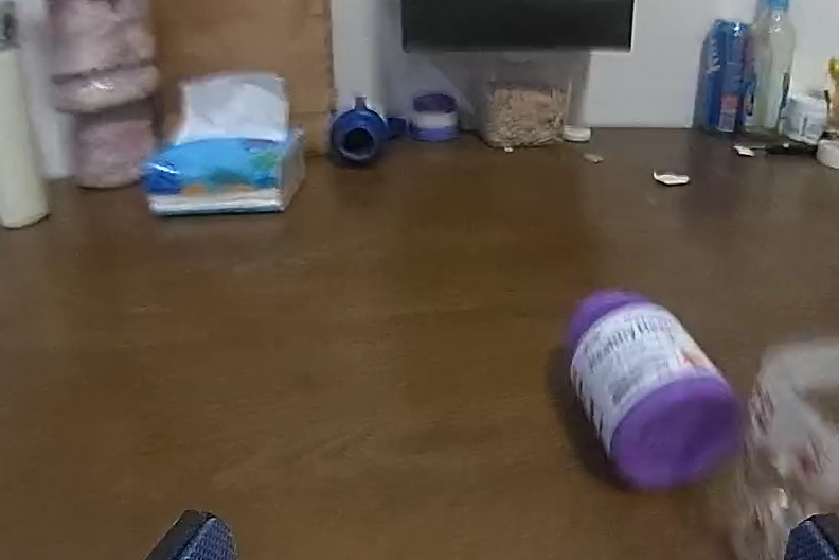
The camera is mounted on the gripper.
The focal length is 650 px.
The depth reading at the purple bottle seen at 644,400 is 266 millimetres.
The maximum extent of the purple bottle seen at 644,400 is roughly 103 millimetres.
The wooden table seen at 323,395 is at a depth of 348 millimetres.
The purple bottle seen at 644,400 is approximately 62 millimetres in width.
